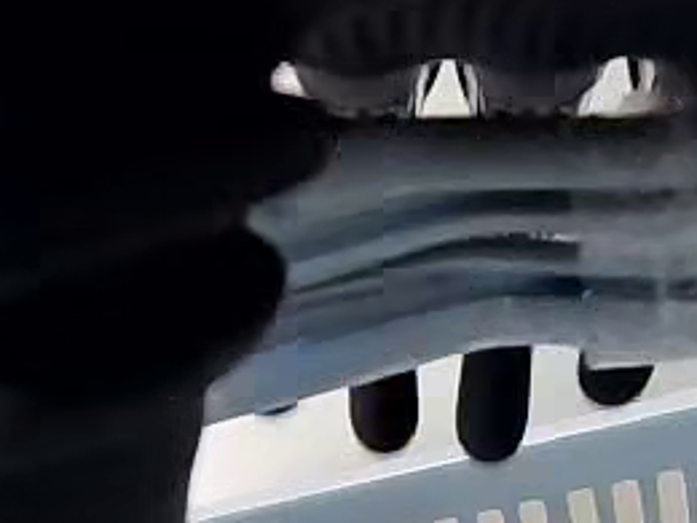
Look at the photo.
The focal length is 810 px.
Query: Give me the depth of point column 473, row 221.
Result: 10 centimeters
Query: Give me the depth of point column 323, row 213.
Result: 9 centimeters
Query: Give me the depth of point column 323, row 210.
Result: 9 centimeters
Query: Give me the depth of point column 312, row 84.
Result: 9 centimeters
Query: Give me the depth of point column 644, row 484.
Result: 27 centimeters
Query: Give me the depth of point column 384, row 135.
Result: 9 centimeters
